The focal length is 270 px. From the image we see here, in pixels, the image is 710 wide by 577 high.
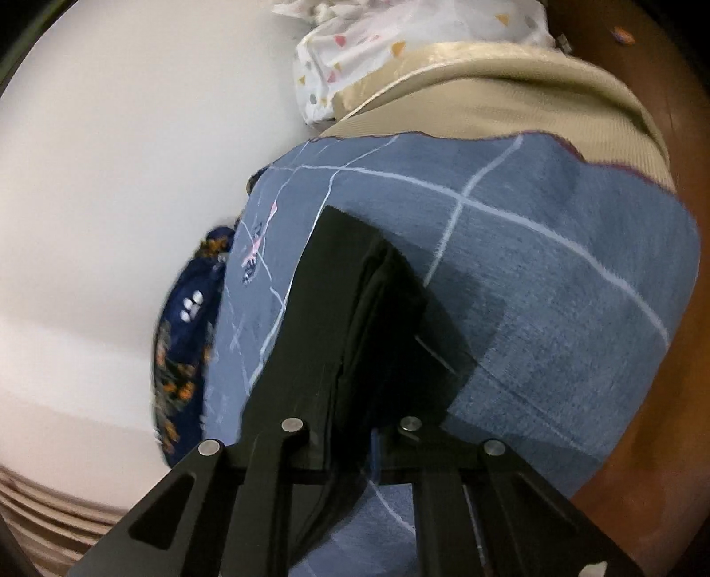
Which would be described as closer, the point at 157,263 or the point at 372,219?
the point at 372,219

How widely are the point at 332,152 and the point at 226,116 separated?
0.482 metres

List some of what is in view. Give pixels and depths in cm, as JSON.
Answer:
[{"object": "blue grid-lined cloth", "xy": [555, 275], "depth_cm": 6.9}]

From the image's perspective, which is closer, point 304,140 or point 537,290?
point 537,290

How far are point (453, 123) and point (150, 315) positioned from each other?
786 millimetres

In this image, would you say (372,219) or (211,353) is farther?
(211,353)

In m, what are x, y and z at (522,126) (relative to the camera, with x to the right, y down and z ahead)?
(0.145, -0.152, 0.167)

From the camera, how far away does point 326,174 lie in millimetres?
215

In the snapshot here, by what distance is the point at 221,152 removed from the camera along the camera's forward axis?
0.540 metres

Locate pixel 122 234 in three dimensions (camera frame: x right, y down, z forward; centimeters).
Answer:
(-58.9, -17.3, 49.5)

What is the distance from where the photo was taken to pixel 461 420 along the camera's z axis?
0.286ft

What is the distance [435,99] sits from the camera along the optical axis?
0.711 ft

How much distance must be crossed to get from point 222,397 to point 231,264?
25.6cm

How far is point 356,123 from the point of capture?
300 mm

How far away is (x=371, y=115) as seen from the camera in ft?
0.911

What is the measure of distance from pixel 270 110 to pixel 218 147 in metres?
0.160

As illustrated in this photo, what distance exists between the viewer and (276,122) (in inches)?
22.23

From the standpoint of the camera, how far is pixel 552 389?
67mm
